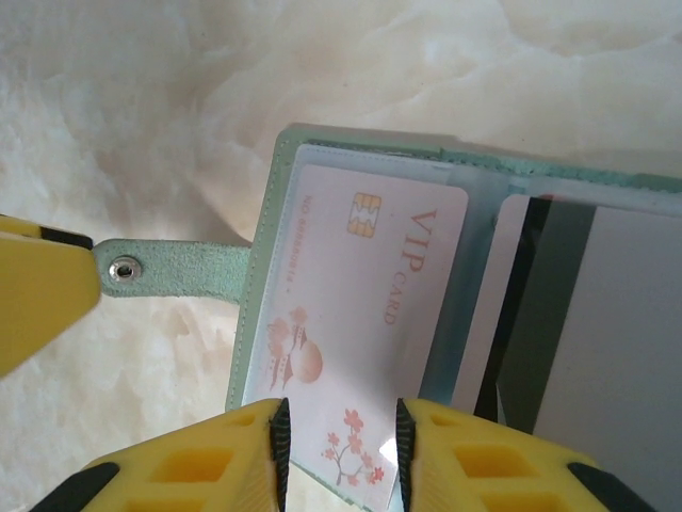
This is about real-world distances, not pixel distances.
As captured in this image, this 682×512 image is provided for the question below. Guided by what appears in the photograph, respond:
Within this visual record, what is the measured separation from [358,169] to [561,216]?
0.184 feet

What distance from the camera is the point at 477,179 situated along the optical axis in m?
0.102

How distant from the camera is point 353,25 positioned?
0.128m

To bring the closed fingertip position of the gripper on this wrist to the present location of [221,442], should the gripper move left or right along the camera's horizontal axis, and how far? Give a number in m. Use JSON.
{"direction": "left", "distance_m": 0.021}

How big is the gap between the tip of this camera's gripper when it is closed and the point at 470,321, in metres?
0.036

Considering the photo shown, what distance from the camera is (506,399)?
0.090 meters

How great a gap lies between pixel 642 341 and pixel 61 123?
0.883ft

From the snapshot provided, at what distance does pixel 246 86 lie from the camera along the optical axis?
0.498 ft

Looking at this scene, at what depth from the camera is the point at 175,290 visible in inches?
6.02

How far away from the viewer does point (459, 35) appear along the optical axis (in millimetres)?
111

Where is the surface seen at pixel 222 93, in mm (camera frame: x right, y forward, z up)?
(-45, 158, 63)

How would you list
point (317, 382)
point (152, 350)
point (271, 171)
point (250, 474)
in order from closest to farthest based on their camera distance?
1. point (250, 474)
2. point (317, 382)
3. point (271, 171)
4. point (152, 350)

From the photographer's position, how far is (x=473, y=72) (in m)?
0.109

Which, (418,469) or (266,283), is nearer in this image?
(418,469)

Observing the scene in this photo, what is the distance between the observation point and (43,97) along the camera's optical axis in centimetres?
23.4

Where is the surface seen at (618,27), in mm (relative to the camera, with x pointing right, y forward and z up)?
(62, 92, 52)

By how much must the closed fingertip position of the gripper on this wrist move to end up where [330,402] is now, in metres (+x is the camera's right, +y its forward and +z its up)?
(-0.004, 0.025, -0.005)

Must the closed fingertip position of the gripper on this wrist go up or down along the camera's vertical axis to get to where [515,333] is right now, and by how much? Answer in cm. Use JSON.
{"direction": "up", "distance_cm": 2.0}

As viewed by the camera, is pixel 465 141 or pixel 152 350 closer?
pixel 465 141

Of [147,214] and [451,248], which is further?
[147,214]

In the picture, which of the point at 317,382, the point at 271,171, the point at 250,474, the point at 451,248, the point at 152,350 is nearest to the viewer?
the point at 250,474

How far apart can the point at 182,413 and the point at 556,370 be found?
145mm

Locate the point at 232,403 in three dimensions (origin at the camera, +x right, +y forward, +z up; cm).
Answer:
(-3.9, 14.9, -5.1)

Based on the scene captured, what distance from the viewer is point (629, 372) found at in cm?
7.7

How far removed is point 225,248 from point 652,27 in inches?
5.30

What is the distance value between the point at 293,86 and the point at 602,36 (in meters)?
0.089
